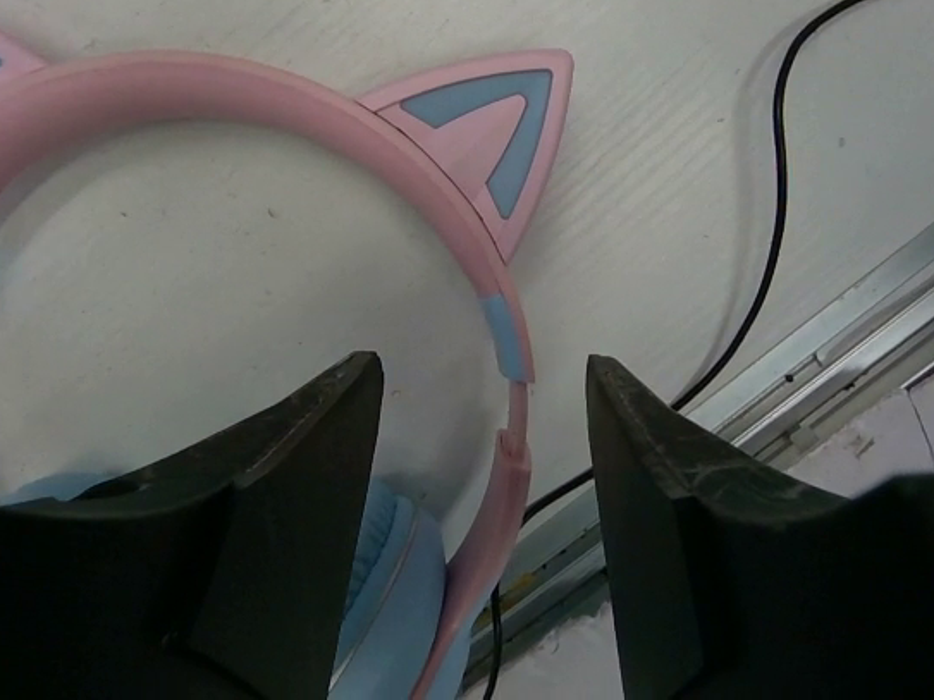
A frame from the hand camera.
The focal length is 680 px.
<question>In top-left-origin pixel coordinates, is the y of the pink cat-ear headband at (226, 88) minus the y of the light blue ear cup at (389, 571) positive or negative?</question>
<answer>negative</answer>
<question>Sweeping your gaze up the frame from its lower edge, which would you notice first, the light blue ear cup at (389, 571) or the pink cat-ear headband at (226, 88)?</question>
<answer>the light blue ear cup</answer>
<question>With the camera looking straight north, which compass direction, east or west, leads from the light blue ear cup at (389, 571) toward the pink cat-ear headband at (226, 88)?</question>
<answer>west</answer>
